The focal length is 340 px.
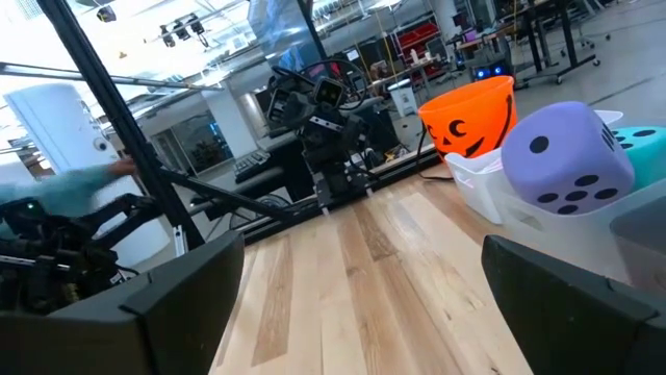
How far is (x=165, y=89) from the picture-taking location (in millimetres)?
4936

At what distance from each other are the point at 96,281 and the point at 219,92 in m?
4.812

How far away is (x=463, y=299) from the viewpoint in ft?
1.164

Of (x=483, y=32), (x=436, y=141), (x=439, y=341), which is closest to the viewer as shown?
(x=439, y=341)

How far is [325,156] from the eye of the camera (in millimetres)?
731

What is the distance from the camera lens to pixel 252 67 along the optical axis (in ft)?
17.019

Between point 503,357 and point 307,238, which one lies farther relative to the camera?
point 307,238

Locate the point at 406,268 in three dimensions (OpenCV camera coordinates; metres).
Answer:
(0.097, 0.105, 0.449)

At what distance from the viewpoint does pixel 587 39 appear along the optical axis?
5.058m

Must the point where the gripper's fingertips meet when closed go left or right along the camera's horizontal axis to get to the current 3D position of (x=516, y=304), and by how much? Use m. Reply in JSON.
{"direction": "right", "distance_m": 0.039}

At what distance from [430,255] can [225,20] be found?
217.09 inches

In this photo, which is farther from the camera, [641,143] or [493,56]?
[493,56]

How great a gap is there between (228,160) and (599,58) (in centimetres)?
531.9

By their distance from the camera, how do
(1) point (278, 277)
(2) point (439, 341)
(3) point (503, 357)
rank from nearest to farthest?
(3) point (503, 357)
(2) point (439, 341)
(1) point (278, 277)

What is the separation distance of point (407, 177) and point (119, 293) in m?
0.739

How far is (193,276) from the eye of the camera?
75 mm

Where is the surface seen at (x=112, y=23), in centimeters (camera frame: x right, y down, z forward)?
(-295.7, -222.1, 450.7)

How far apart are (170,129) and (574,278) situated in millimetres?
5606

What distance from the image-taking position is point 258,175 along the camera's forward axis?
119.0cm

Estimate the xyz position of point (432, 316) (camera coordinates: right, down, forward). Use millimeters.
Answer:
(104, 133, 352)

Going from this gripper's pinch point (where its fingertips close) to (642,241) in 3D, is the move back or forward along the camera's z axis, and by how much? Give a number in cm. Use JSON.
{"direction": "forward", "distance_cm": 12.3}

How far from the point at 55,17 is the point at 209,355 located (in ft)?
2.639

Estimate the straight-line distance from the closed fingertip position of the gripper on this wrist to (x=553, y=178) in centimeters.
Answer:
26.8

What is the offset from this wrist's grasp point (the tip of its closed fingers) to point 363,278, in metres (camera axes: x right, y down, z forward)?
(0.032, 0.105, 0.357)

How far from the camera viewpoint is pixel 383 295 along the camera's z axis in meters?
0.415

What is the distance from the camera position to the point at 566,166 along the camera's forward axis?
0.952ft

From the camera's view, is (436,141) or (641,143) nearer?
(641,143)
